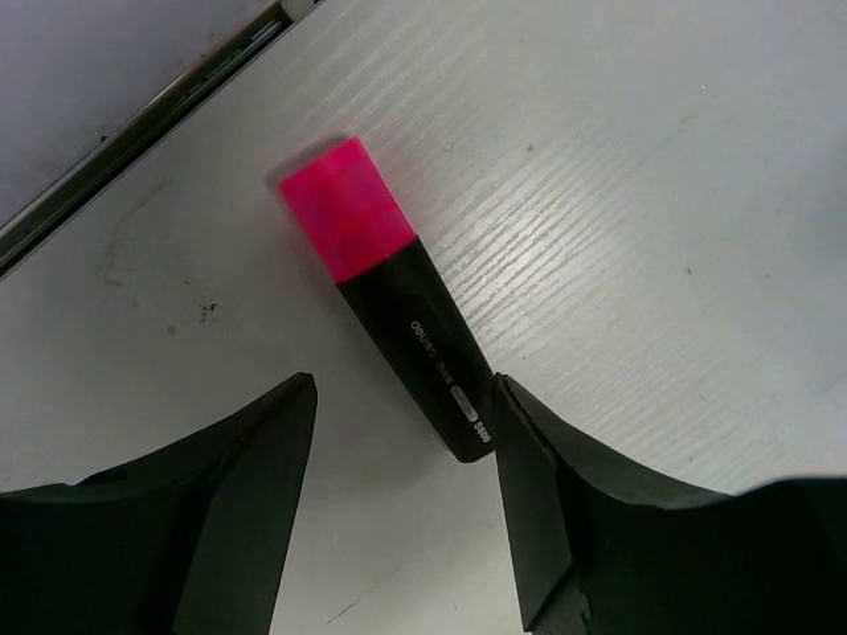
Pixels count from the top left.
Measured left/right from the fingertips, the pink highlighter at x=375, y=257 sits 0.7 centimetres left.
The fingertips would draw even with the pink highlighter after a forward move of 2.2 centimetres.
